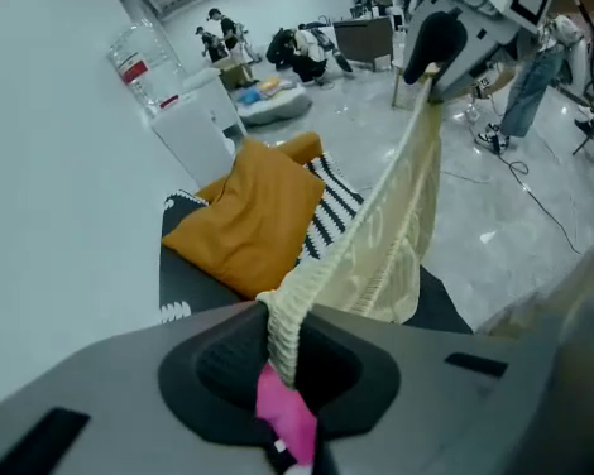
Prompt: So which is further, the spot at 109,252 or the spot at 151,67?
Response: The spot at 151,67

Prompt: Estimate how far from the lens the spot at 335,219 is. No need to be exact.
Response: 556 mm

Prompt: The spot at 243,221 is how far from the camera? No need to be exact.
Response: 540 mm

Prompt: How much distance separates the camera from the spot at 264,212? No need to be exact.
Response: 567 mm

